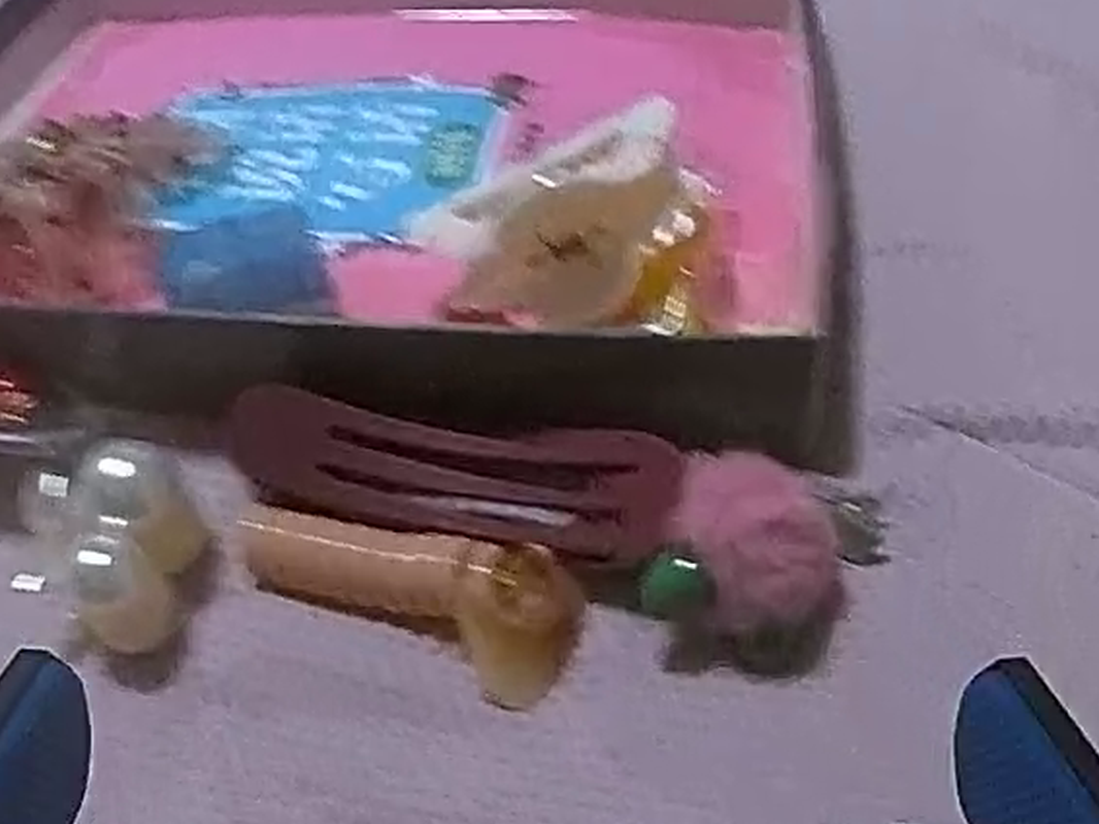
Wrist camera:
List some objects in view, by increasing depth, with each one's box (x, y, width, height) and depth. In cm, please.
- pink fluffy hair clip: [639, 453, 202, 219], 23.1 cm
- maroon hair clip: [229, 385, 456, 177], 26.0 cm
- blue card: [151, 78, 356, 167], 37.8 cm

